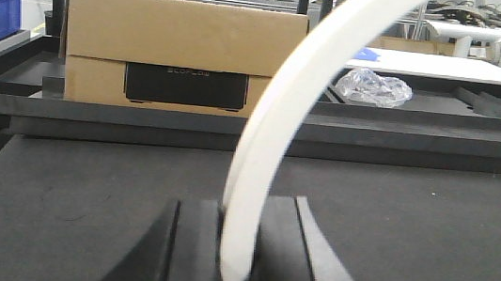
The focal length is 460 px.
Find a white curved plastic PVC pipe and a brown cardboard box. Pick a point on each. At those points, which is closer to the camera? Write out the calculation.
White curved plastic PVC pipe: at (300, 75), depth ≈ 9.3 cm
Brown cardboard box: at (174, 47), depth ≈ 90.8 cm
Depths: 9.3 < 90.8
Closer to the camera: white curved plastic PVC pipe
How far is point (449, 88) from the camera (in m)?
1.94
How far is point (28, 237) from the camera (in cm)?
62.3
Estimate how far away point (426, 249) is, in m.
0.70
